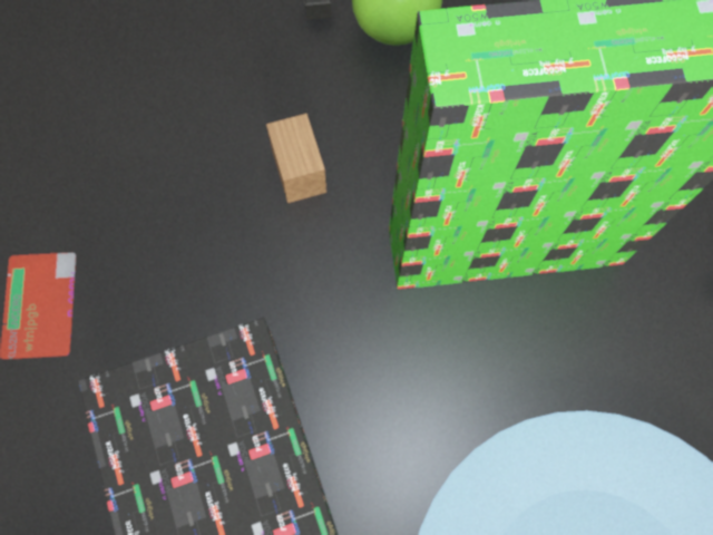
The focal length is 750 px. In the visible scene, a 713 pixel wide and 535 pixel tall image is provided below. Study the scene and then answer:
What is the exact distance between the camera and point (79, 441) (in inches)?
22.37

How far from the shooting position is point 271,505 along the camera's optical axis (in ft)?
1.582

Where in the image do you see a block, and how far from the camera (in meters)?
[296,157], 0.597 meters

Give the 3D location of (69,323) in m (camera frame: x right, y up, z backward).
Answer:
(-0.229, -0.045, -0.597)

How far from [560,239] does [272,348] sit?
219 mm

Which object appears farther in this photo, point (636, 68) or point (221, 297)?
point (221, 297)

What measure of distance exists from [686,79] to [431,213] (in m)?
0.166

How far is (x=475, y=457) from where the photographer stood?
0.549 meters

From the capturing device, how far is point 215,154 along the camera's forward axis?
2.121 feet

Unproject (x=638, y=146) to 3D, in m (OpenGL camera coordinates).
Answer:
(0.153, 0.065, -0.404)

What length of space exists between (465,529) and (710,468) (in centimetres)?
18.6

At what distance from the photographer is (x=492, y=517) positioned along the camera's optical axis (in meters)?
0.545

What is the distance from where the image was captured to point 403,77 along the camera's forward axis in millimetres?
672

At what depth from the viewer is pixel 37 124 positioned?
2.147 feet

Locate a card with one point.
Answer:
(38, 305)

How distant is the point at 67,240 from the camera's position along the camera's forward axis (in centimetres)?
62.0

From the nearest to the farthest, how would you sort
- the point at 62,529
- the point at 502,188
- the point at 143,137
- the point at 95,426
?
the point at 502,188
the point at 95,426
the point at 62,529
the point at 143,137

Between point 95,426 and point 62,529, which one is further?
point 62,529

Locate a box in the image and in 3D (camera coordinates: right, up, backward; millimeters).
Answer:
[548,135], at (97, 67, -379)

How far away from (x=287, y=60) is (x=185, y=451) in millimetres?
363
